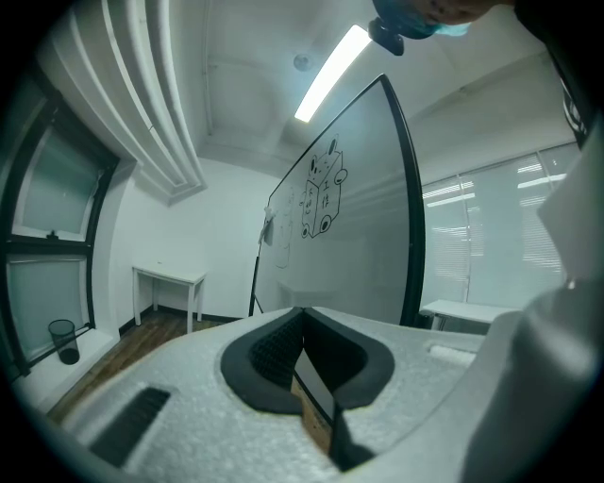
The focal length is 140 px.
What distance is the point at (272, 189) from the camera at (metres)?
2.42m

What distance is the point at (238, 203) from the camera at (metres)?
2.18m

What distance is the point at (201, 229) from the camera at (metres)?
1.93m

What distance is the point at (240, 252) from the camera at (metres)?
2.14m

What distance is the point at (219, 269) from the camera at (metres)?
2.00m

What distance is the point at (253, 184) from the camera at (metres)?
2.30m

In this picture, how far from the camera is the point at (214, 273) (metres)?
1.97m

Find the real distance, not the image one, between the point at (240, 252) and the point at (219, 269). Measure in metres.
0.42m

